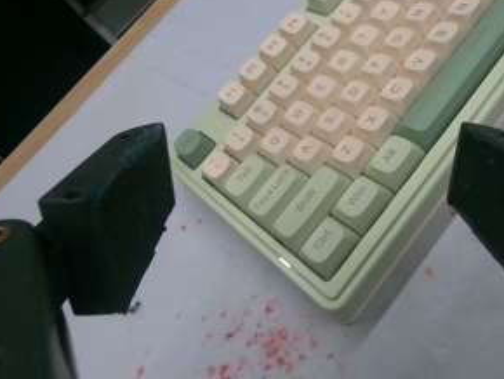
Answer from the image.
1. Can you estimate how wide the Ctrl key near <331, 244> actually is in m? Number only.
0.017
